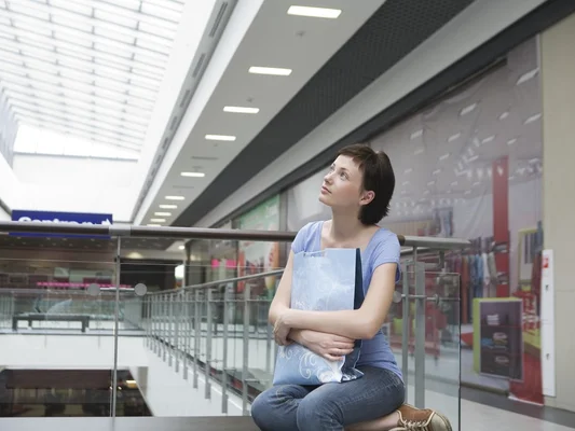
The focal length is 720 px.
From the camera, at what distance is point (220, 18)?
922 centimetres

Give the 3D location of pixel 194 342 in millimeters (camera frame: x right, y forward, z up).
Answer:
(-632, 4897, -864)

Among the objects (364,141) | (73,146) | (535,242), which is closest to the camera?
(535,242)

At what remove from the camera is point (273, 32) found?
823 cm

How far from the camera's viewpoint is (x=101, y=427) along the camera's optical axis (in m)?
2.90

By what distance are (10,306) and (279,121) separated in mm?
9190

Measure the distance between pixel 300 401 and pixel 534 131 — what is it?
18.1 ft

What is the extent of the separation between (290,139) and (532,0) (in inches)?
313

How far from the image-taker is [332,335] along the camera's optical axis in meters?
2.12

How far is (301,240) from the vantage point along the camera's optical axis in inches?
97.4

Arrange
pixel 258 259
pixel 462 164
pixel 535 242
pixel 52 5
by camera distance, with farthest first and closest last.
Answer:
1. pixel 258 259
2. pixel 52 5
3. pixel 462 164
4. pixel 535 242

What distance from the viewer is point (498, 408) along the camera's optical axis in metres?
6.49

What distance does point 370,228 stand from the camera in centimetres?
237

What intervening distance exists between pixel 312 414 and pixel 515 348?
553 centimetres

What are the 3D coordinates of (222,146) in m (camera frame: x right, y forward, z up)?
(-1.31, 14.58, 1.41)

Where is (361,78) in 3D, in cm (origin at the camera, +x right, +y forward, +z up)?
(107, 1032, 197)

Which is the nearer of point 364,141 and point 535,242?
point 535,242

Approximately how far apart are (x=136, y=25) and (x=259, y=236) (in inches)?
467

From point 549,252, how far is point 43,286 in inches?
181

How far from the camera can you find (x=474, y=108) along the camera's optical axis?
321 inches

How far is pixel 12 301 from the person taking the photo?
3891 millimetres

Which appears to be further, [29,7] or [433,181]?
[29,7]

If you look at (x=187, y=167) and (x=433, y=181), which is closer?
(x=433, y=181)
